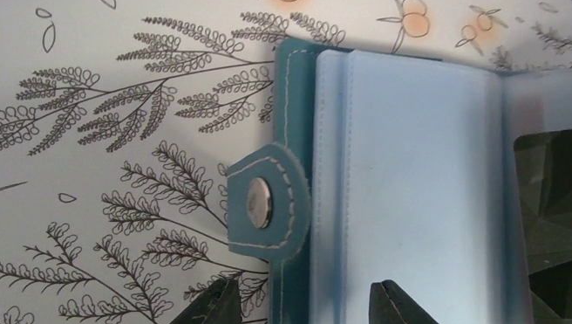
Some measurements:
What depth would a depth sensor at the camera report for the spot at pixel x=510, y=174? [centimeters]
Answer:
12.0 centimeters
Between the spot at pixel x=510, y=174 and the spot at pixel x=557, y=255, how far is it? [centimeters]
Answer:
2.8 centimeters
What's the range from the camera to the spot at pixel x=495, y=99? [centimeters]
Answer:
12.1 centimeters
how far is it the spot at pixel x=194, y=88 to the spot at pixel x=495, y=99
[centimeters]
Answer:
9.6 centimeters
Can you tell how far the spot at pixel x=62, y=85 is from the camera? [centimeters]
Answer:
10.4 centimeters
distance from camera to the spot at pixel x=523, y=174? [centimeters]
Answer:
11.1 centimeters
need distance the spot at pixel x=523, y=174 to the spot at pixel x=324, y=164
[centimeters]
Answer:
6.1 centimeters
